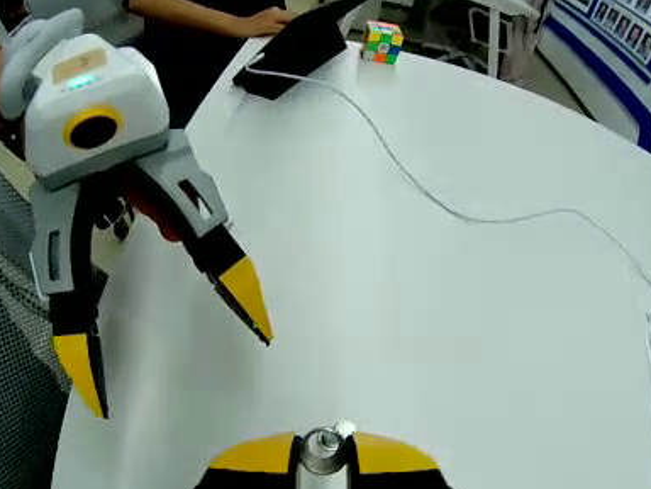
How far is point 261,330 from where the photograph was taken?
0.184m

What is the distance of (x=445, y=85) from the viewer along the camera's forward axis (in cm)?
51.1

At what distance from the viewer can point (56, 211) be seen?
5.88 inches

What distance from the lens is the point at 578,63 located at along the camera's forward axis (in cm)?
236.1

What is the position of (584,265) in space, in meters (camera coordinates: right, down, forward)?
(0.295, 0.019, 0.331)

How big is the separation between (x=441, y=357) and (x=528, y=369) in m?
0.084

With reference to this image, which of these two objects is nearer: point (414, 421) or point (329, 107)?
point (414, 421)

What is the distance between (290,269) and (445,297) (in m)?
0.130

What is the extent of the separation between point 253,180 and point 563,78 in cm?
360.2

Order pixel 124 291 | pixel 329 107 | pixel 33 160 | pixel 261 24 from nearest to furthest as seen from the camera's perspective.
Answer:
pixel 33 160 < pixel 124 291 < pixel 329 107 < pixel 261 24

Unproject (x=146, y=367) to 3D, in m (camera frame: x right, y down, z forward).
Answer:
(-0.128, 0.086, 0.221)

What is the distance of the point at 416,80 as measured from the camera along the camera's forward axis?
1.657ft

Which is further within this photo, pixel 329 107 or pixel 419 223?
pixel 329 107

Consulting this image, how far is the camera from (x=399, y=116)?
1.424 feet

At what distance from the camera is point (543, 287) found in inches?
11.99

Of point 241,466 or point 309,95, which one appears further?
point 309,95

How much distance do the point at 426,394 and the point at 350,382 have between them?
0.057 meters

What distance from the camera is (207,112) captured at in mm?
395

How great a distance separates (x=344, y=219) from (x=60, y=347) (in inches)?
9.71

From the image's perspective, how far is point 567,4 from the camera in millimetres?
2419

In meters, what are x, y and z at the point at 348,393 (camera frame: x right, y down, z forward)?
(0.016, 0.102, 0.231)

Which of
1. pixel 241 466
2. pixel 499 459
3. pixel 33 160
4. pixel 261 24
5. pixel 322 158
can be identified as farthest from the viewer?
pixel 261 24

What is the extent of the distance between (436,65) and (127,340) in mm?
616
